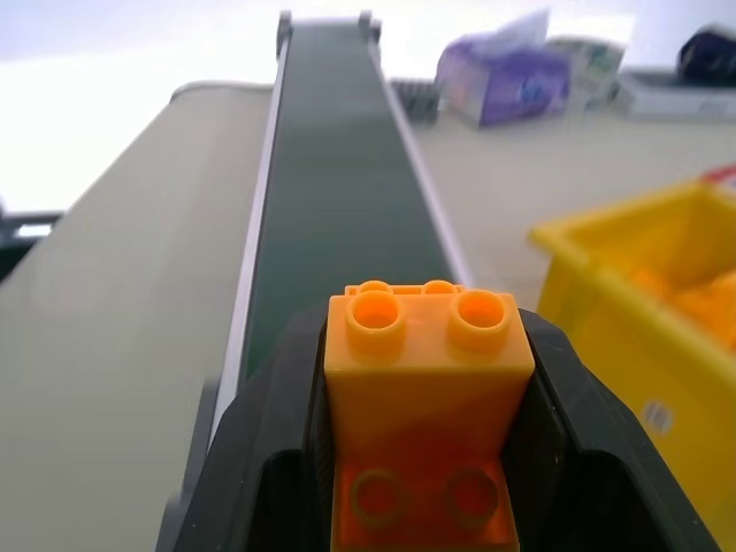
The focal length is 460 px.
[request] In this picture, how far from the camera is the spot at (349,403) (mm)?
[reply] approximately 71 mm
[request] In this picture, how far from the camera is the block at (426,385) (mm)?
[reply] approximately 69 mm
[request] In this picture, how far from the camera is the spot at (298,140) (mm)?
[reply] approximately 289 mm
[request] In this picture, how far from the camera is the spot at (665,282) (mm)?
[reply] approximately 261 mm
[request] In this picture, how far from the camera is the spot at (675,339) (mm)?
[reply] approximately 157 mm
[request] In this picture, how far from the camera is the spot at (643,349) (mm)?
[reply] approximately 174 mm
